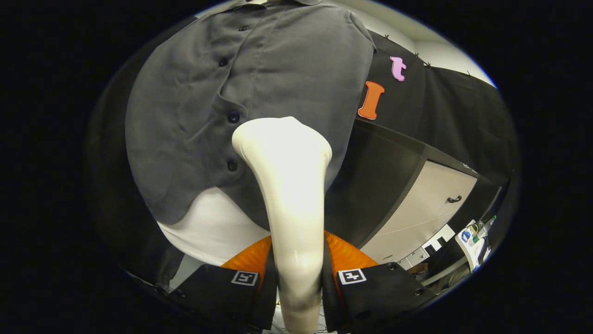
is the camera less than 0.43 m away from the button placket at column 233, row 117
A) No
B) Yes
B
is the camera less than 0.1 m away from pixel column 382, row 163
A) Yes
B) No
B
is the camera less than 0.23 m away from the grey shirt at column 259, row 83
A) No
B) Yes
B
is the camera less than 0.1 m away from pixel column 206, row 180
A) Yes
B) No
B
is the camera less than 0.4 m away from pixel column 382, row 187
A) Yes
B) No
A
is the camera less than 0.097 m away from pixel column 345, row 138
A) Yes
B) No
B
